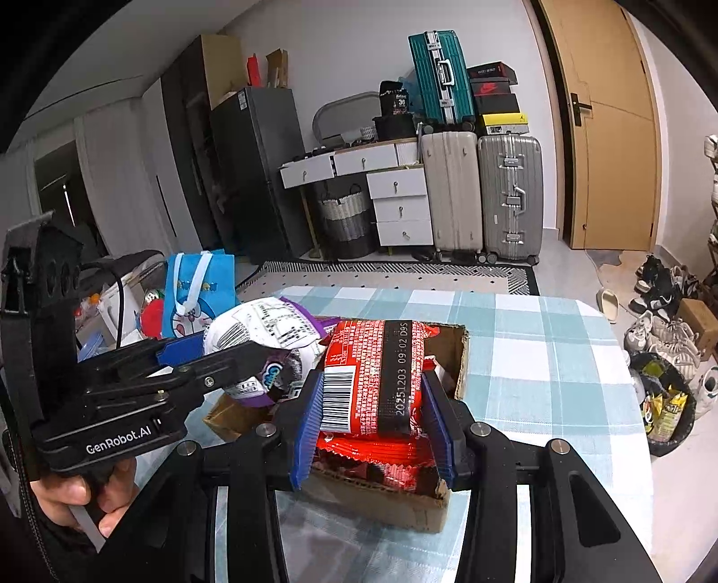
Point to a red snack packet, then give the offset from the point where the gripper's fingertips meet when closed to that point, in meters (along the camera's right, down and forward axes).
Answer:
(373, 377), offset (-0.001, -0.006, -0.009)

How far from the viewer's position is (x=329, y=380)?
12.2 centimetres

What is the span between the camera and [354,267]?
2268 millimetres

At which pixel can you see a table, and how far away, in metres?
(539, 359), 0.349 metres

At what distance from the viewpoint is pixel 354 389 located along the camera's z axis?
118 mm

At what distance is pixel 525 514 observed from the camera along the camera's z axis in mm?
183

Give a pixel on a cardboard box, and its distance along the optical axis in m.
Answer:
[395,502], 0.151 m

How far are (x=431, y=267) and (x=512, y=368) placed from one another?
169.7 cm

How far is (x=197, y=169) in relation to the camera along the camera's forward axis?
2391 millimetres

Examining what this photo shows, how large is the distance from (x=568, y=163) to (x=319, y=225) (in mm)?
2610

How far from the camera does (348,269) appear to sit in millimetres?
2246

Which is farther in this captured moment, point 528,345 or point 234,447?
point 528,345

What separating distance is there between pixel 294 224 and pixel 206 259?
2146mm

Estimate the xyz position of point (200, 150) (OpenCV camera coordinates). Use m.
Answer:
(-1.906, -1.767, 2.248)

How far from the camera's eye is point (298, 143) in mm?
2400

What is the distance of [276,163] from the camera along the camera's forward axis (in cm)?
221.2

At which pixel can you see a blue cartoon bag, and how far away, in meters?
(198, 287), 0.568 meters

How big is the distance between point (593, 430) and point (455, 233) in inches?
73.89

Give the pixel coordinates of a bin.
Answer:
[664, 404]

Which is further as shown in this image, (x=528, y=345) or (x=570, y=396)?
(x=528, y=345)

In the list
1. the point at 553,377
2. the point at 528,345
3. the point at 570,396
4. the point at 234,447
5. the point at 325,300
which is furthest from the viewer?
the point at 325,300

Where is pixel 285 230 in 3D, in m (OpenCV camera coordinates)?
(-0.829, -0.756, 2.480)
